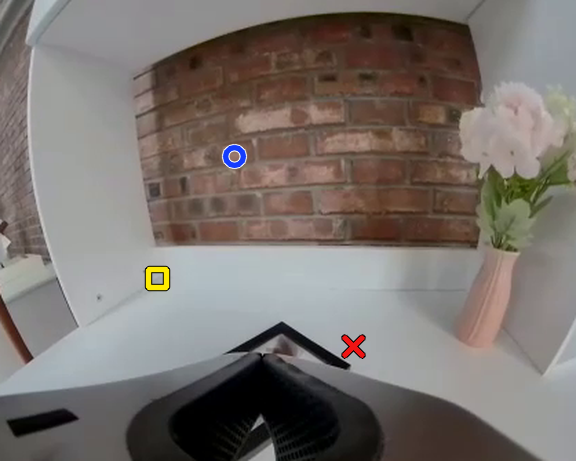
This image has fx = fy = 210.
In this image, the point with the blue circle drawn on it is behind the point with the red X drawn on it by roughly 201 millimetres.
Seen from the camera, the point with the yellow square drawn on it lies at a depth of 445 millimetres.
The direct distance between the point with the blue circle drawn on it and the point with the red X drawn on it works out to 423 millimetres.
